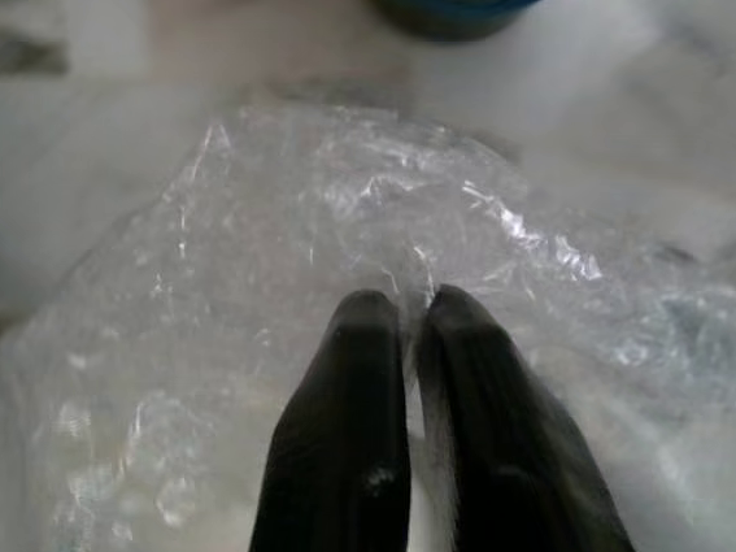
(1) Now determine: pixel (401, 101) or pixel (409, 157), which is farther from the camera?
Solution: pixel (401, 101)
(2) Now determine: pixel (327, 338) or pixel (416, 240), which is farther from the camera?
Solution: pixel (416, 240)
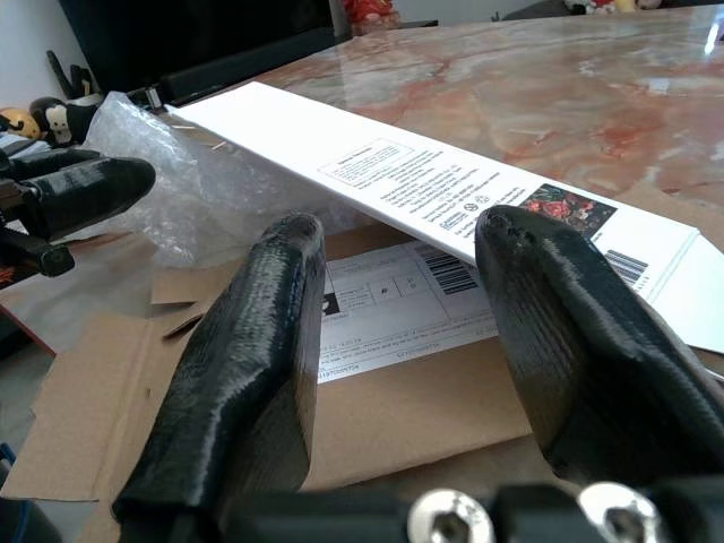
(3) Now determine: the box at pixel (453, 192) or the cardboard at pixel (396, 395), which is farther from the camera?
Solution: box
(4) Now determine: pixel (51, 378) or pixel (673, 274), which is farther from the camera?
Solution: pixel (51, 378)
